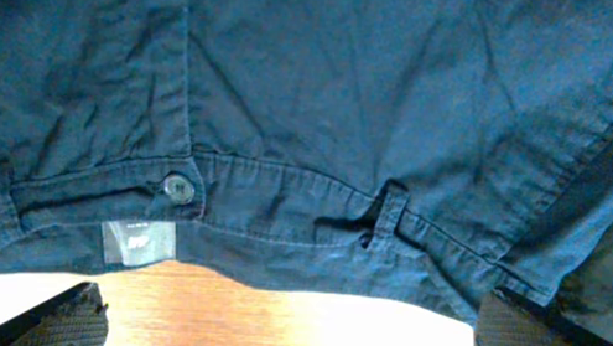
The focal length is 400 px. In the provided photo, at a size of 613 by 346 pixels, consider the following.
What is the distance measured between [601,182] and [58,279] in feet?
1.007

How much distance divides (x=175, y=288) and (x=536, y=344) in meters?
0.216

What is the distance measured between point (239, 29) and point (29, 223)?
0.156 metres

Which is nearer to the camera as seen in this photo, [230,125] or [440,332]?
[230,125]

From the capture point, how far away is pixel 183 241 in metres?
0.232

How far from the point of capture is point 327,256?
9.14 inches

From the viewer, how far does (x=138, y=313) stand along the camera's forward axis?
25.5 centimetres

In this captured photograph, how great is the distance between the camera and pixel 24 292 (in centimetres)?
24.8

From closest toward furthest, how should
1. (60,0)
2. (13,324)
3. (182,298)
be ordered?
1. (13,324)
2. (60,0)
3. (182,298)

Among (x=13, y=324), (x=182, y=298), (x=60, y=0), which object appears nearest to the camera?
(x=13, y=324)

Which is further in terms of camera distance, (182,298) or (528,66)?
(182,298)

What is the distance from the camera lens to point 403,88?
20.7 centimetres

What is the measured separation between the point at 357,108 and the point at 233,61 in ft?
0.225

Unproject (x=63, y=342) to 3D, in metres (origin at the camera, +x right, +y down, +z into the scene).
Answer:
(-0.048, 0.033, 0.078)

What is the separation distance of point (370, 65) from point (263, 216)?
0.099 metres

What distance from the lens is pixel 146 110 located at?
20.8cm

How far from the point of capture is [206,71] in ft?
0.669

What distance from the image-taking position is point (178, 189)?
0.218 metres

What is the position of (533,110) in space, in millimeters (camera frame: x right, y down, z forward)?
(115, -32, 206)

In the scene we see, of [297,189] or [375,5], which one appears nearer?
[375,5]

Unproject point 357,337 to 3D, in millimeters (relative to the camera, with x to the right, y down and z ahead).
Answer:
(32, 106, 263)

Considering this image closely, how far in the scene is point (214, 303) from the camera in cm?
25.3

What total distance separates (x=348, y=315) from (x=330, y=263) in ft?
0.146
